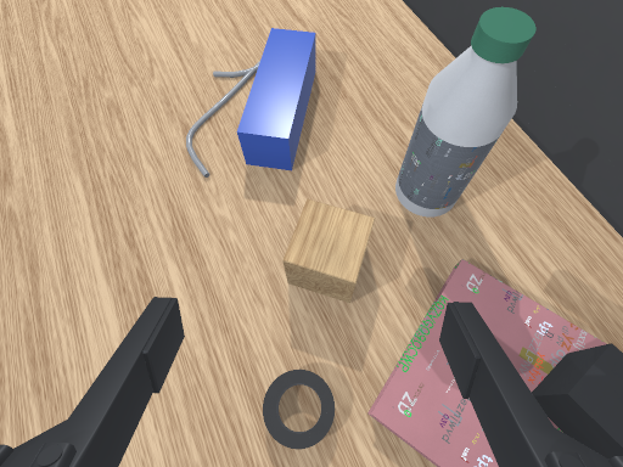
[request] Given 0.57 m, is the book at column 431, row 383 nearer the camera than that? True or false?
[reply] true
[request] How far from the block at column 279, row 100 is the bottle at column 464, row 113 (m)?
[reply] 0.175 m
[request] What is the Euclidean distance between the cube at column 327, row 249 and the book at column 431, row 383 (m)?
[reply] It comes to 0.120 m.
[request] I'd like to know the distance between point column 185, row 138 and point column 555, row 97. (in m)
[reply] Somewhere around 0.606 m.
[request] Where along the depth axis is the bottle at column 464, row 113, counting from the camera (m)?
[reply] Roughly 0.235 m from the viewpoint.
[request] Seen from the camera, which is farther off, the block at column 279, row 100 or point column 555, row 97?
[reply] Point column 555, row 97 is further.
